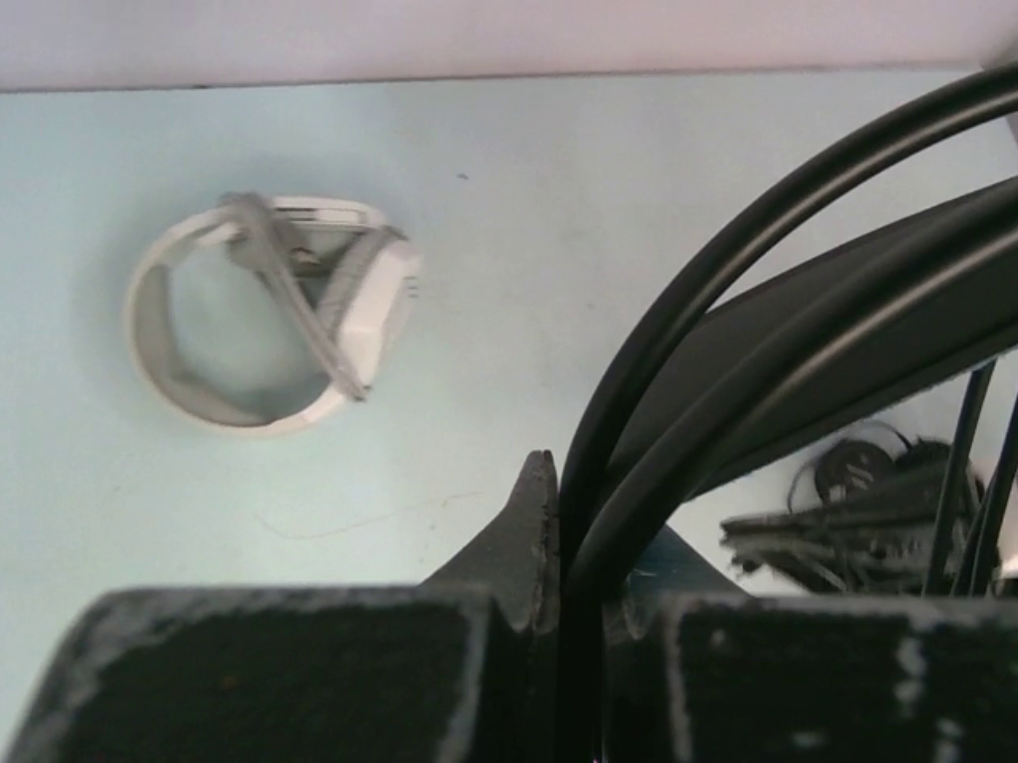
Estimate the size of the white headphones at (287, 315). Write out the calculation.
Actual size ≈ 18.9 cm
Edge pixels: (125, 304), (402, 324)
Size in the image = √((402 − 125)² + (324 − 304)²) = 278 px
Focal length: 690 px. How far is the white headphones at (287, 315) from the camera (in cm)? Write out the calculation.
Distance from the camera = focal length × actual size ÷ size in the image = 690 × 18.9 ÷ 278 = 46.9 cm
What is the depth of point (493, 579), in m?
0.079
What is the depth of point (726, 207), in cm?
68.8
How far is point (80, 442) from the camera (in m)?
0.489
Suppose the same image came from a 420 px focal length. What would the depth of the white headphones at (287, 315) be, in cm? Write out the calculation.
Distance from the camera = focal length × actual size ÷ size in the image = 420 × 18.9 ÷ 278 = 28.6 cm
